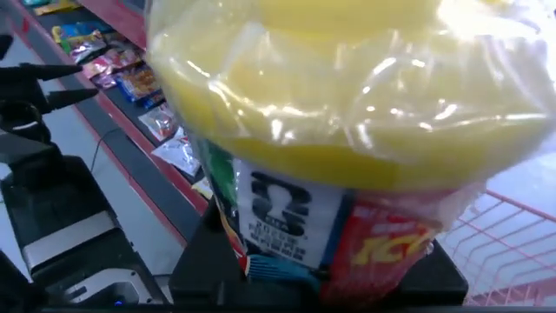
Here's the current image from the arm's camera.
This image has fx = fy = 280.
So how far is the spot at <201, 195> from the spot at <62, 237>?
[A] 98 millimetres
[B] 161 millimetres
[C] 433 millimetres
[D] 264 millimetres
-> D
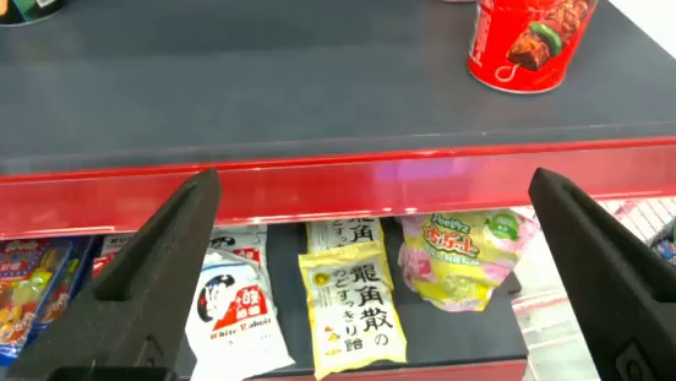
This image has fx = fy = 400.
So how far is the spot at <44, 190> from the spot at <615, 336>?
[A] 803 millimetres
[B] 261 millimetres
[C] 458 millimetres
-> B
